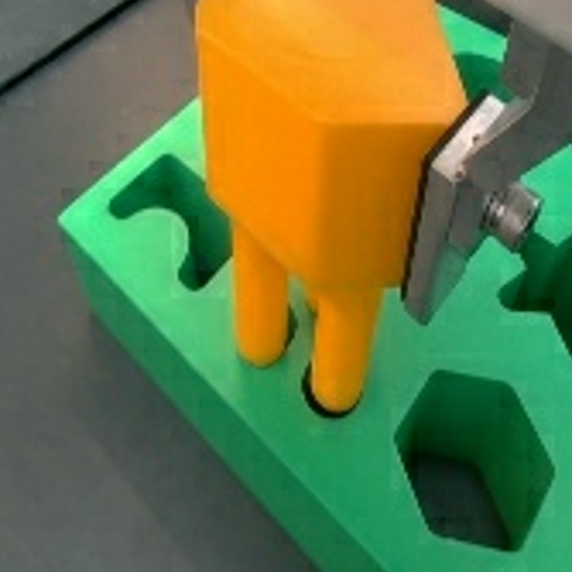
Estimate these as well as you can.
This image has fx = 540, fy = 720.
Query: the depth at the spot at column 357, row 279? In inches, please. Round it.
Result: Estimated at 5 in.
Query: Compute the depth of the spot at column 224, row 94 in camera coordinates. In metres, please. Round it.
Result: Close to 0.13 m.
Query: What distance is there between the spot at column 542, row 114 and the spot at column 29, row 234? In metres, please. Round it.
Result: I'd say 0.29 m.
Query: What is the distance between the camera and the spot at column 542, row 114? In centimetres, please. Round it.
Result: Its depth is about 9 cm.
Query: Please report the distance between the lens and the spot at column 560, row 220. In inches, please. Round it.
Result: That's 9 in.
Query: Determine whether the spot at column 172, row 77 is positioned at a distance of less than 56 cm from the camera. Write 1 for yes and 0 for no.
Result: 1
